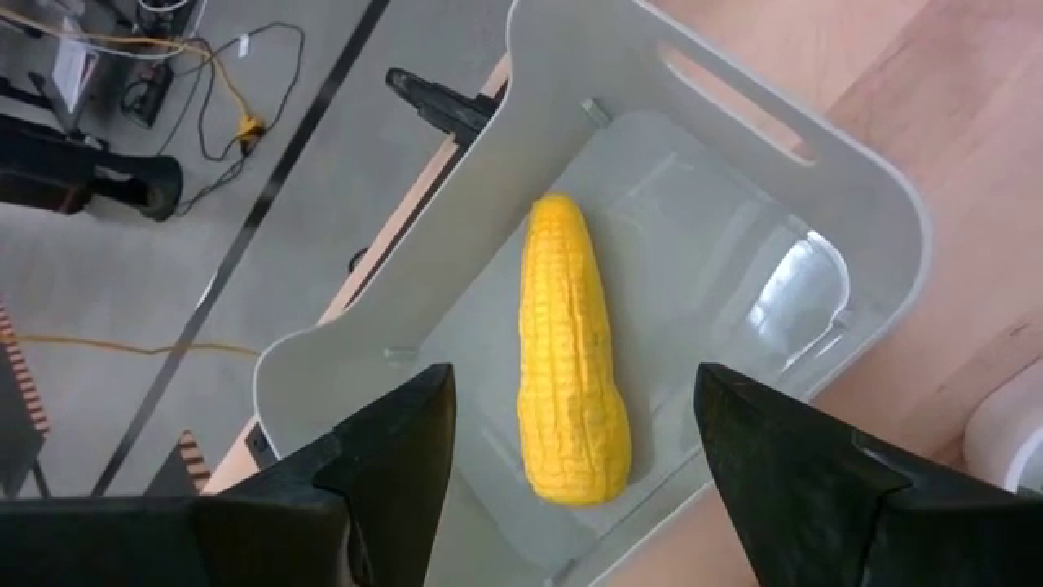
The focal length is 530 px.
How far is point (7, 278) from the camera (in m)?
2.767
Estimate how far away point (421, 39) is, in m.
1.461
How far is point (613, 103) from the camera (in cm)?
21.9
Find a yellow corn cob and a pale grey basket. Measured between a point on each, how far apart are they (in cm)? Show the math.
Yellow corn cob: at (569, 353), depth ≈ 19.7 cm
Pale grey basket: at (848, 180), depth ≈ 13.2 cm
Difference in the image plane ≈ 8.2 cm
Depth difference = 19.7 - 13.2 = 6.5 cm
Distance = √(difference in the image plane² + depth difference²) = √(8.2² + 6.5²) = 10.5 cm
